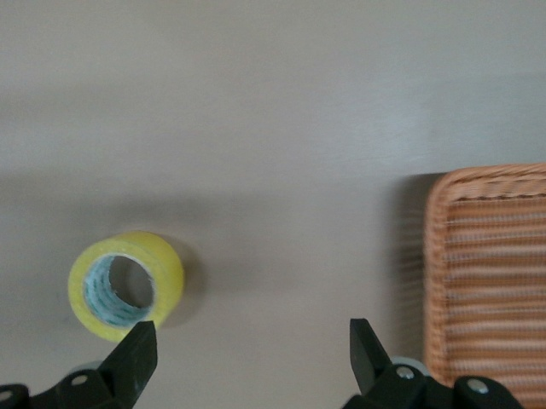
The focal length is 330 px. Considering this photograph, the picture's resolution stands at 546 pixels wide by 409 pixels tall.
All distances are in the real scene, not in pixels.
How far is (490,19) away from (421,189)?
0.187 meters

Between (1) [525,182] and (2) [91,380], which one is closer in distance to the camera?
(2) [91,380]

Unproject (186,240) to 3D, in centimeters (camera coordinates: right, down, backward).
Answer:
(-10.0, 3.9, -37.2)

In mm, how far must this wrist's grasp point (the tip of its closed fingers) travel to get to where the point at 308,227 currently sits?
209

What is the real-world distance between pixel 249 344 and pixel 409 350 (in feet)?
0.597

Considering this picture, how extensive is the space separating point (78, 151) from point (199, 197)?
0.145 m

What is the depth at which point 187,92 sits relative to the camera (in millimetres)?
355

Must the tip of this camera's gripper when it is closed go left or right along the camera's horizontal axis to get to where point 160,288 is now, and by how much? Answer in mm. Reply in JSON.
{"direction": "left", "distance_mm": 104}

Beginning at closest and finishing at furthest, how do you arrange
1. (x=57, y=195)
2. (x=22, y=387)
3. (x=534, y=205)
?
(x=22, y=387)
(x=534, y=205)
(x=57, y=195)

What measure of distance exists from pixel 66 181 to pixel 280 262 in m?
0.259

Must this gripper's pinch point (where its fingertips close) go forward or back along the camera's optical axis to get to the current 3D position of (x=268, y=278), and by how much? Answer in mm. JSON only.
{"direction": "forward", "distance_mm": 208}

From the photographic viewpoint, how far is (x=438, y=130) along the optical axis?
1.142 feet

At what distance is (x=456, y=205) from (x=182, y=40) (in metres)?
0.343

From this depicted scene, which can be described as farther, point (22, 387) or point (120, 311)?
point (120, 311)

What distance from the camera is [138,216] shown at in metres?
0.372

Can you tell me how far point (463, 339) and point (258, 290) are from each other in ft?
0.772

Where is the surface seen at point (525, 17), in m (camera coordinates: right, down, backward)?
(0.255, -0.192, -0.334)

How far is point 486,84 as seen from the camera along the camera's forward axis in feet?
1.122

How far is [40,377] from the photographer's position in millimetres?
390

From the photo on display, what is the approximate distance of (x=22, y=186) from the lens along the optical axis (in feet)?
1.221

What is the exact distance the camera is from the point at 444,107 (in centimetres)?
34.6

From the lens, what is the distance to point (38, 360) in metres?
0.390

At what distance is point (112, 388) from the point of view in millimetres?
111

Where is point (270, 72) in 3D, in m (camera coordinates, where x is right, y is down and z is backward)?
(-0.005, -0.141, -0.349)

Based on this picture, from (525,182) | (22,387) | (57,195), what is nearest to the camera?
(22,387)

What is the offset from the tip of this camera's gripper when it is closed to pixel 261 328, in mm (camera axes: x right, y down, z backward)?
(-5, 81, -213)
